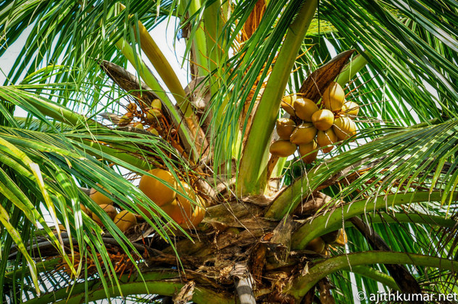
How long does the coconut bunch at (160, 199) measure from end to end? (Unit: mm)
591
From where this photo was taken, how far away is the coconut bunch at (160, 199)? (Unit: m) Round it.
3.49
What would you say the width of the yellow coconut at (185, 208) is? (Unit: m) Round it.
0.19
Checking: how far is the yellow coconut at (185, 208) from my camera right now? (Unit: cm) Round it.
362
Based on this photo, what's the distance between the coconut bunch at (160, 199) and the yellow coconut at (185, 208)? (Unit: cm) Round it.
18
